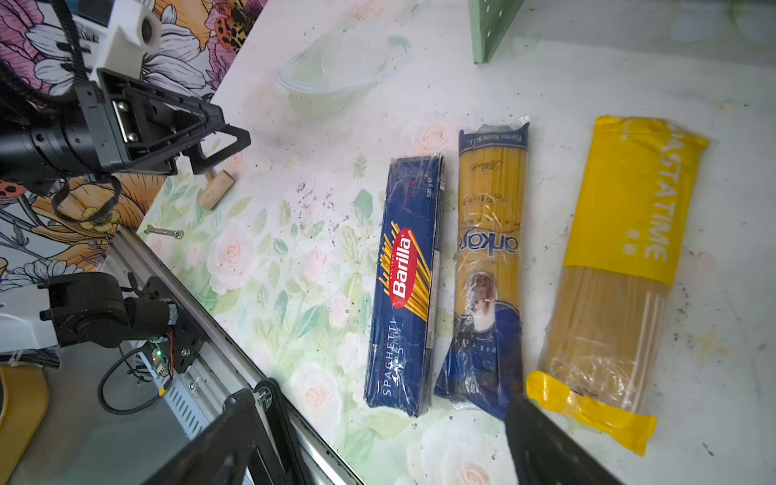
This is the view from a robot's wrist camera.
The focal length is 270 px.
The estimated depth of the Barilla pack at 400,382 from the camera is 266 mm.
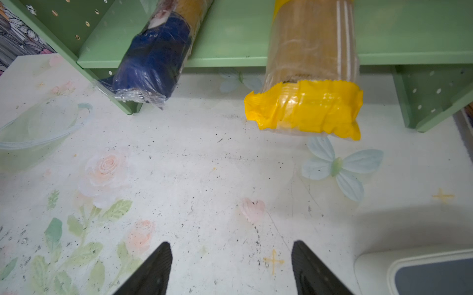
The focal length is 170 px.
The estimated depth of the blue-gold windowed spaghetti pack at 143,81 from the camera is 147 mm.
